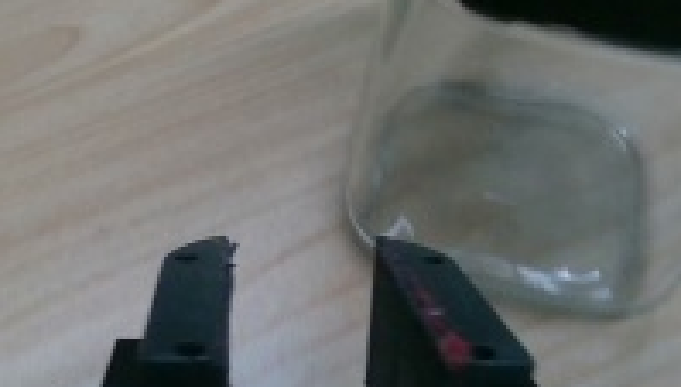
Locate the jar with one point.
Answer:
(532, 142)

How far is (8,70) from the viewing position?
7.42 inches

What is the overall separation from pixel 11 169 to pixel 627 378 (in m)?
0.14

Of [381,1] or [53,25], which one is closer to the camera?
[53,25]

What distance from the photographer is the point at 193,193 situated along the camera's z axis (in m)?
0.17

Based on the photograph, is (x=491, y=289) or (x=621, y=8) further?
(x=491, y=289)

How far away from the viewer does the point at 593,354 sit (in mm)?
159

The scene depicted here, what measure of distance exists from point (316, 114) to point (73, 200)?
0.07m

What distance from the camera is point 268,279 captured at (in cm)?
15.8

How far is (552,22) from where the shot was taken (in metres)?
0.12

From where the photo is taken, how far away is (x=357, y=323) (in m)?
0.15

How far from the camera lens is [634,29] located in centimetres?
11.7

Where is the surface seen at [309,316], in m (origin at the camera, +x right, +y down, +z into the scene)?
(-0.007, 0.026, 0.153)

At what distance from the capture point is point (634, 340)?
0.536ft

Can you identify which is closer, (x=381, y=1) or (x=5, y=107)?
(x=5, y=107)

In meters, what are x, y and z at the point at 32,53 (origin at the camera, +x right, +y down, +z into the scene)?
(-0.083, -0.038, 0.194)

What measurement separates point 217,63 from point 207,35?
0.041 ft

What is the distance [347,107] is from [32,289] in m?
0.09
